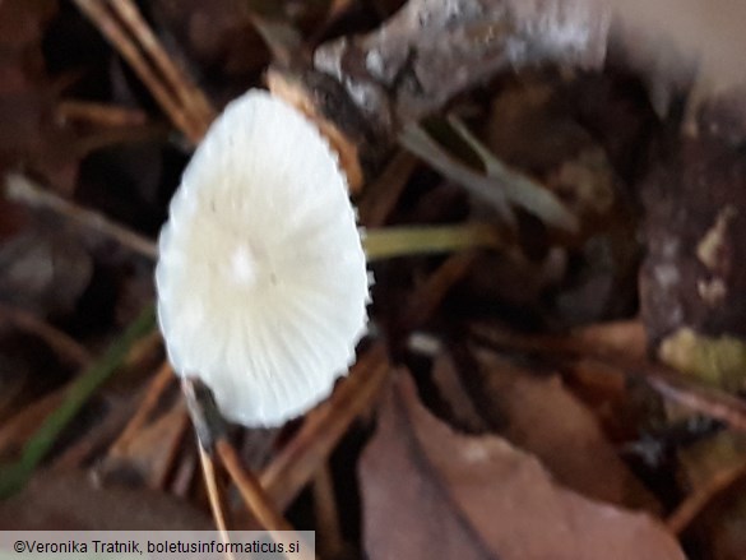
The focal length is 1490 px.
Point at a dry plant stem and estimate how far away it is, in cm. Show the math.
Location: (325, 427)
Endpoints: (270, 496), (385, 352)
Apparent size = sqrt((385 - 270)**2 + (496 - 352)**2) = 184 px
True size ~ 1.2 cm
Depth = focal length * true size / apparent size = 1490 * 1.2 / 184 = 9.7 cm
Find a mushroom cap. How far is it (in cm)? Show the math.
Location: (263, 264)
Endpoints: (260, 91), (263, 425)
Apparent size = sqrt((263 - 260)**2 + (425 - 91)**2) = 334 px
True size ~ 2.0 cm
Depth = focal length * true size / apparent size = 1490 * 2.0 / 334 = 8.9 cm
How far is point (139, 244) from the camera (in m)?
0.108
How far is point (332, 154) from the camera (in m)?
0.085
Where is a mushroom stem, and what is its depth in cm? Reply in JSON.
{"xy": [427, 240], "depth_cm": 10.1}
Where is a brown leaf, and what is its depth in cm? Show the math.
Location: (559, 433)
Endpoints: (478, 356), (654, 508)
Apparent size = sqrt((654 - 478)**2 + (508 - 356)**2) = 233 px
True size ~ 1.5 cm
Depth = focal length * true size / apparent size = 1490 * 1.5 / 233 = 9.6 cm
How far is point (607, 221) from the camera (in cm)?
10.1
